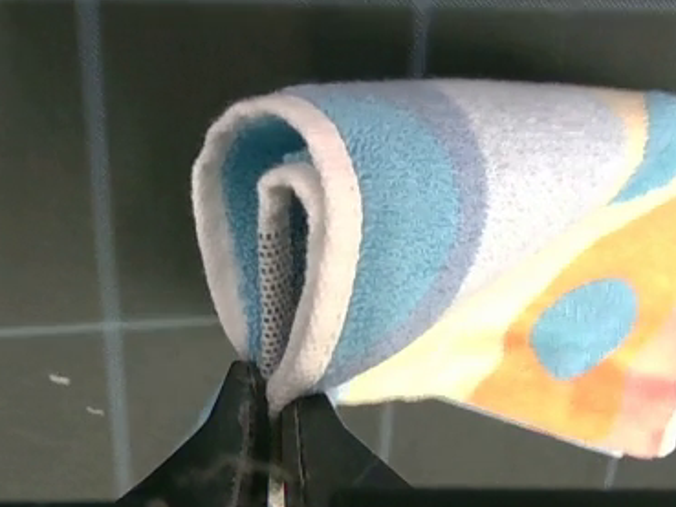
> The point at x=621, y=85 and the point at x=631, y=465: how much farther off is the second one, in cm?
Taking the point at x=621, y=85 as the reference, the point at x=631, y=465 is farther away by 6.2cm.
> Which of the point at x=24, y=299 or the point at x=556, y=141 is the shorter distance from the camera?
Of the point at x=24, y=299 and the point at x=556, y=141, the camera is closer to the point at x=556, y=141.
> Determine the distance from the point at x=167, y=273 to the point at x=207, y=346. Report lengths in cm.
Straight-line distance, the point at x=167, y=273 to the point at x=207, y=346: 3.2cm.
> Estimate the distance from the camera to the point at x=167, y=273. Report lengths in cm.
The point at x=167, y=273 appears at a camera distance of 24.6cm.
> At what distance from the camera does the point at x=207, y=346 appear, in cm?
The z-distance from the camera to the point at x=207, y=346 is 25.8cm.
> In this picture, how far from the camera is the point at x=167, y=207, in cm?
The distance from the camera to the point at x=167, y=207 is 23.9cm.
